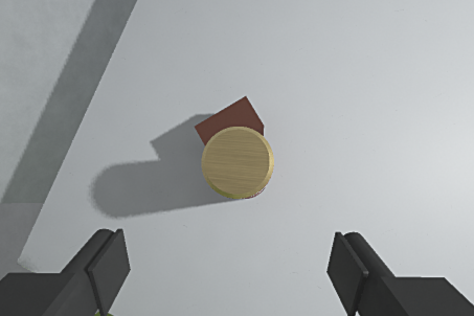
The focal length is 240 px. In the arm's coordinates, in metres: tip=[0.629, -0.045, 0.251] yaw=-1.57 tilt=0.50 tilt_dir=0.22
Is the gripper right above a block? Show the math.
Block: pixel (229, 118)
Where the gripper would land: (249, 216)
Error right in the image ≈ -0.022 m
Error up in the image ≈ 0.118 m
Image right, in the arm's axes = (cos(yaw), sin(yaw)) = (cos(-1.57), sin(-1.57)) = (0.001, -1.000)
Image up, in the arm's axes = (-sin(yaw), cos(yaw)) = (1.000, 0.001)
Move = error right × image right + error up × image up = -0.022 × (0.001, -1.000) + 0.118 × (1.000, 0.001) = (0.118, 0.022) m
Goal = tip + move = (0.629, -0.045) + (0.118, 0.022) = (0.747, -0.023) m
Distance to move = √(0.118² + 0.022²) = 0.120 m
Lined up (within 0.02 m)? 0.120 ≥ 0.02, so no
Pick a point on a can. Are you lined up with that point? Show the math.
Can: pixel (238, 162)
Where the gripper would land: (249, 216)
Error right in the image ≈ -0.005 m
Error up in the image ≈ 0.055 m
Image right, in the arm's axes = (cos(yaw), sin(yaw)) = (cos(-1.57), sin(-1.57)) = (0.001, -1.000)
Image up, in the arm's axes = (-sin(yaw), cos(yaw)) = (1.000, 0.001)
Move = error right × image right + error up × image up = -0.005 × (0.001, -1.000) + 0.055 × (1.000, 0.001) = (0.055, 0.005) m
Goal = tip + move = (0.629, -0.045) + (0.055, 0.005) = (0.684, -0.040) m
Distance to move = √(0.055² + 0.005²) = 0.055 m
Lined up (within 0.02 m)? 0.055 ≥ 0.02, so no
